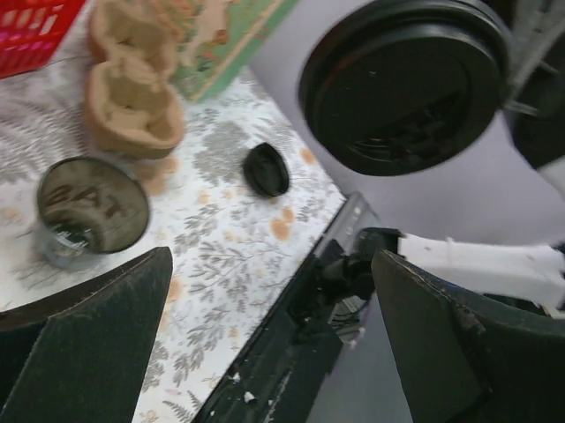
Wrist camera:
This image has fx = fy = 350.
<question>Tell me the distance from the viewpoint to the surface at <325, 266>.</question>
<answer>Estimated at 58.0 centimeters.</answer>
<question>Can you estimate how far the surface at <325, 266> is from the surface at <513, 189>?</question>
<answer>39.1 centimeters</answer>
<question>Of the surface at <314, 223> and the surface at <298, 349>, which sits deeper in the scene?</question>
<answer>It would be the surface at <314, 223>.</answer>
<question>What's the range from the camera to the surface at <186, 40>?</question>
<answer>Depth: 48.1 centimeters.</answer>
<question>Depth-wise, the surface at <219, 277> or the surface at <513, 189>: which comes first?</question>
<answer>It looks like the surface at <219, 277> is nearer.</answer>
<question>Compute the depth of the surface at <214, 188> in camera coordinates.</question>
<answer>50.5 centimeters, roughly.</answer>
